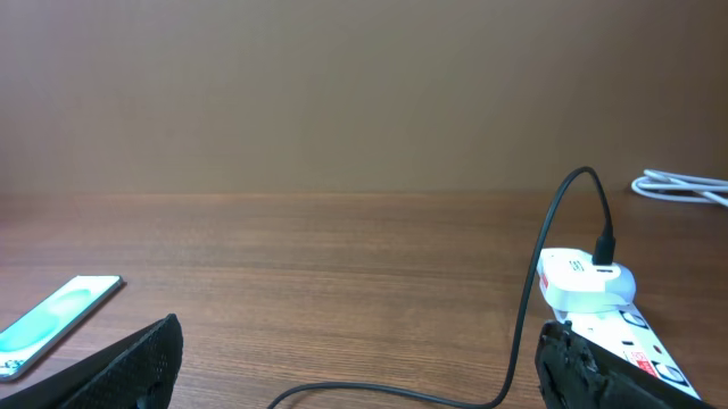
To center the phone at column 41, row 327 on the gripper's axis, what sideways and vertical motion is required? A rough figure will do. It's 33 centimetres to the left and 20 centimetres down in the gripper's frame.
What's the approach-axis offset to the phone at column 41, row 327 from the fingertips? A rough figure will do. Roughly 21 centimetres ahead of the tips.
